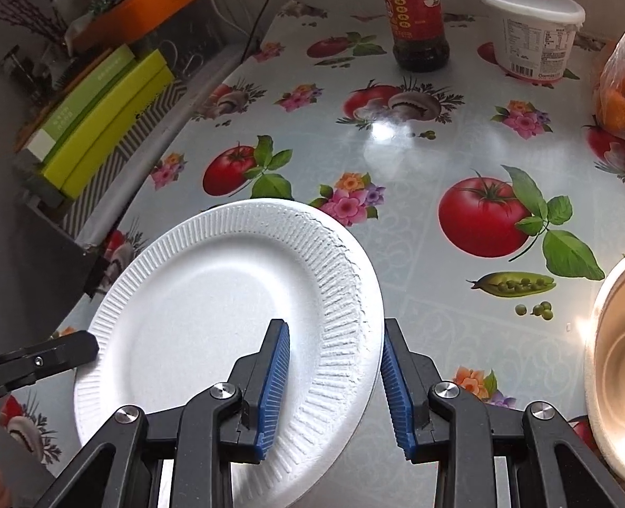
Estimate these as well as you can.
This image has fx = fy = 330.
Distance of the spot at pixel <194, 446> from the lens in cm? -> 6.0
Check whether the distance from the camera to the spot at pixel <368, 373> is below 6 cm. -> Nope
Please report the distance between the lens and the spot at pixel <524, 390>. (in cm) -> 14.5
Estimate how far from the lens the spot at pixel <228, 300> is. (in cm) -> 15.3
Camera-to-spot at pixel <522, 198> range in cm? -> 20.0
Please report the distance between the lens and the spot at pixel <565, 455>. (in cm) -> 4.7
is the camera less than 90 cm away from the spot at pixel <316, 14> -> Yep
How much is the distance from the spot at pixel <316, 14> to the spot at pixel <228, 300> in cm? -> 52.8
